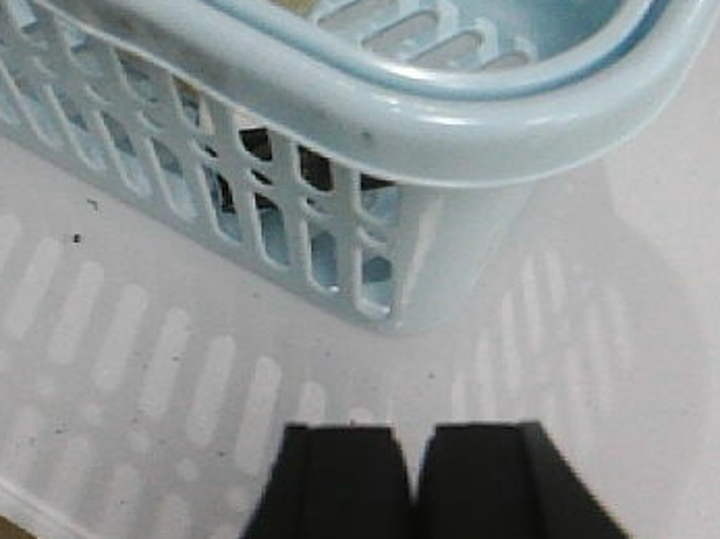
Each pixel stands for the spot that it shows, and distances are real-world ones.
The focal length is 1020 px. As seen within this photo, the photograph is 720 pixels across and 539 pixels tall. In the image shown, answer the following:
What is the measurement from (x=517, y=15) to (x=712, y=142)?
0.10 metres

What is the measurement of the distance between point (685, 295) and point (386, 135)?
0.23 metres

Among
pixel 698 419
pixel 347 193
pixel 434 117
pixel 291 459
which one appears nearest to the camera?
pixel 291 459

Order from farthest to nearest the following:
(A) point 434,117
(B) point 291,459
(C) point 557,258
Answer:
1. (C) point 557,258
2. (A) point 434,117
3. (B) point 291,459

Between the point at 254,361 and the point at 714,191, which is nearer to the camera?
the point at 254,361

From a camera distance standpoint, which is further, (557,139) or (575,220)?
(575,220)

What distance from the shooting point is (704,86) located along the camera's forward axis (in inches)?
17.36

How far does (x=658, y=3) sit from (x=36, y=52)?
184 mm

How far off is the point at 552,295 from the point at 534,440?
288 mm

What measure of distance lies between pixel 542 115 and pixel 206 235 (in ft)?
0.66

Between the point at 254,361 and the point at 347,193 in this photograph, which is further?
the point at 254,361

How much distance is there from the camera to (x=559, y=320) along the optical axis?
0.39 m

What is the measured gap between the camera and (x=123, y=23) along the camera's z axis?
21.5 centimetres

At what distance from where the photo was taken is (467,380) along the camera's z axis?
0.37 metres

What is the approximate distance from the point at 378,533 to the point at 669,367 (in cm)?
30.8

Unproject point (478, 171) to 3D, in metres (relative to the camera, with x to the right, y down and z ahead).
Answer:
(0.024, -0.020, 0.205)

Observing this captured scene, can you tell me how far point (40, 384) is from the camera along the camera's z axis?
366mm

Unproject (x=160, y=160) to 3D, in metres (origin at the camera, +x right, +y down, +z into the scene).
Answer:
(-0.069, -0.038, 0.354)

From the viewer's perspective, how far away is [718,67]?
0.45 meters

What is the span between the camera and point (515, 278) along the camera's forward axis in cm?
39.3

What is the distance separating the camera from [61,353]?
1.219ft

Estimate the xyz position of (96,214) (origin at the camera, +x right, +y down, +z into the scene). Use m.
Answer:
(-0.101, -0.021, 0.398)

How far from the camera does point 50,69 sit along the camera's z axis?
31.8 cm
